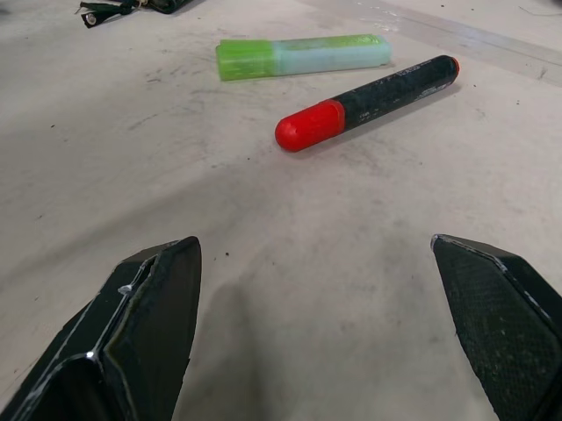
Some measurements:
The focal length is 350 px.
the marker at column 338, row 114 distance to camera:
6 inches
